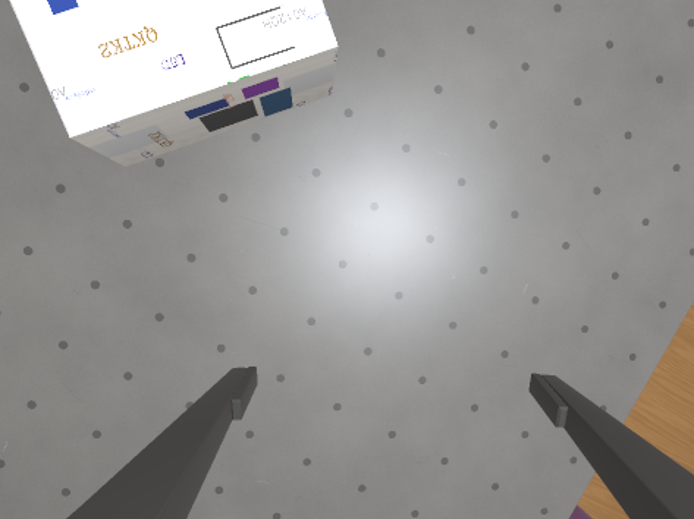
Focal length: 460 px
The box located at [170, 44] — left of the gripper or not? yes
Estimate the left/right move needed to align the gripper with the spot at pixel [18, 107]. Laterally, the spot at pixel [18, 107] lies away from the gripper tips by 0.145 meters to the left.
How far forward is the box located at [170, 44], measured from the fingertips along where the gripper points? Measured along the approach axis, the fingertips are short of the box located at [170, 44] by 0.063 meters.
Estimate how much forward motion is left before the fingertips come level with the spot at pixel [388, 459]. Counting only the direction the gripper points, the spot at pixel [388, 459] is ahead of the jaw tips by 0.082 meters.
How far must you still advance to be level with the spot at pixel [383, 230]? Along the gripper's pointing direction, the spot at pixel [383, 230] lies ahead of the fingertips by 0.104 meters.
gripper axis vs the spot at pixel [383, 230]: inside 0.01 meters? no
